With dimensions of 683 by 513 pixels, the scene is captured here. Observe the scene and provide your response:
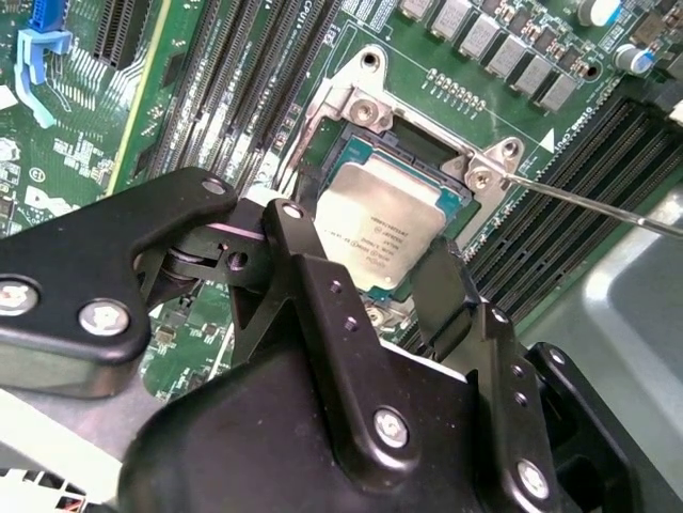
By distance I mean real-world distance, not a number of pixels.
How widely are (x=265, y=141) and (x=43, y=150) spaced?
7.5 centimetres

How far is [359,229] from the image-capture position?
0.15 meters

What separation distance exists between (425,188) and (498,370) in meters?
0.07

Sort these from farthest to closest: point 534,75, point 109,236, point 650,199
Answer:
point 650,199 → point 534,75 → point 109,236

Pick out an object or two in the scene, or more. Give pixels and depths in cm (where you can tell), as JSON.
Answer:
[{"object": "cpu", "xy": [384, 220], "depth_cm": 14.9}, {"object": "thin wire locking lever", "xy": [598, 204]}]

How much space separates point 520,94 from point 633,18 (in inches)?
1.40

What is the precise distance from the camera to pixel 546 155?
14.5cm

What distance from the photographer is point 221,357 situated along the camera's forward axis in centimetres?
19.5

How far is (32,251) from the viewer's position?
0.212 ft

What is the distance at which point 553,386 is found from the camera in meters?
0.11

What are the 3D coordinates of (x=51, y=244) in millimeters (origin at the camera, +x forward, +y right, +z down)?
(67, -47, -2)

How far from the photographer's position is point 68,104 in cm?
13.3

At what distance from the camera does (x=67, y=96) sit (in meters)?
0.13

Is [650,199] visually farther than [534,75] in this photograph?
Yes

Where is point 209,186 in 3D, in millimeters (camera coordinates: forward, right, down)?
(105, -33, -17)

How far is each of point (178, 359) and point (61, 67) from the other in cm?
12.6

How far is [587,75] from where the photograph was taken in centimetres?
13.1

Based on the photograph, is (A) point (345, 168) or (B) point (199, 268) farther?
(A) point (345, 168)
